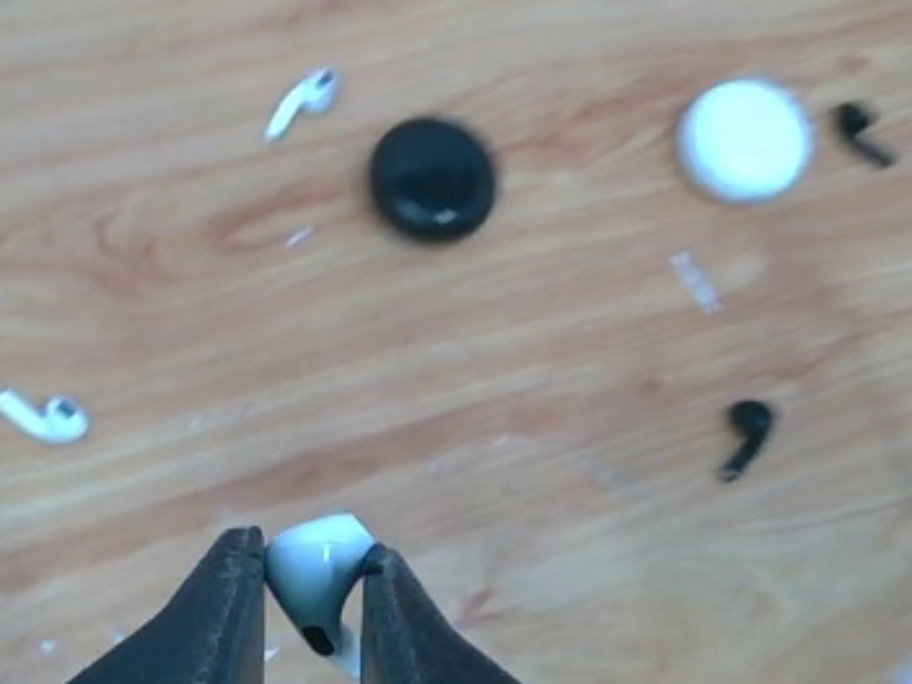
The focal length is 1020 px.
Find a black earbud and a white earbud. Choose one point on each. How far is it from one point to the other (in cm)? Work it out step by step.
Black earbud: pixel (752, 418), depth ≈ 37.6 cm
White earbud: pixel (60, 421), depth ≈ 33.7 cm
Difference in the image plane ≈ 24.8 cm
Depth difference = 37.6 - 33.7 = 3.9 cm
Total distance = √(difference in the image plane² + depth difference²) = √(24.8² + 3.9²) = 25.1 cm
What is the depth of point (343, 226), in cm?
37.7
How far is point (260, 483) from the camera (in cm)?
35.0
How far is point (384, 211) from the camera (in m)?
0.366
